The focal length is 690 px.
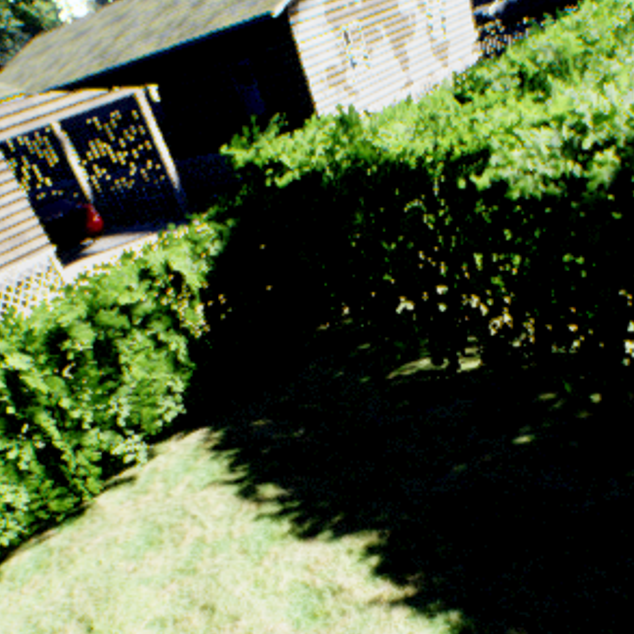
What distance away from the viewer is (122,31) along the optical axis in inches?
1154

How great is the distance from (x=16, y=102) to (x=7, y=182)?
6.35ft

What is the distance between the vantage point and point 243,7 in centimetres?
2258

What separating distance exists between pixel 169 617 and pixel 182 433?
367 cm

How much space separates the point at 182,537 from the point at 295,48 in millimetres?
18102

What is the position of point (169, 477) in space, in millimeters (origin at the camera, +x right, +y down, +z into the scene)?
(-1840, 2067, 8724)

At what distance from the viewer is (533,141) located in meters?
6.15

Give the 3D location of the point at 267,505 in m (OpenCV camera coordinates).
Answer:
(-0.54, 2.10, 7.45)

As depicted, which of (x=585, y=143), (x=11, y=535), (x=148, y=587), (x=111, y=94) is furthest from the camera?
(x=111, y=94)

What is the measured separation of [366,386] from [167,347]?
8.85 ft

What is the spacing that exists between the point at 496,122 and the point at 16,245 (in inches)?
577

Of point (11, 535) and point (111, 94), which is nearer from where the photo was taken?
point (11, 535)

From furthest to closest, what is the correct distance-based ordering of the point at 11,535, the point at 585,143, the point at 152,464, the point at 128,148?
1. the point at 128,148
2. the point at 152,464
3. the point at 11,535
4. the point at 585,143

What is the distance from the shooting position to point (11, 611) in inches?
283

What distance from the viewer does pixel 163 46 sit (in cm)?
2437

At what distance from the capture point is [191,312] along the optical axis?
975 centimetres

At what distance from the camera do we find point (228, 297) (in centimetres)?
1025

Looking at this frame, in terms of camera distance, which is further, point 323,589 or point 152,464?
point 152,464

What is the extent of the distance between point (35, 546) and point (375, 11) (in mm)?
21507

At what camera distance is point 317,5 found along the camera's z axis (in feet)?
75.3

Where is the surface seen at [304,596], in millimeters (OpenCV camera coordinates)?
(-123, 2531, 5935)

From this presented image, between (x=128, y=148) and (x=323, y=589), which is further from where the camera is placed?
(x=128, y=148)

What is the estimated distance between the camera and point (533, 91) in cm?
1696
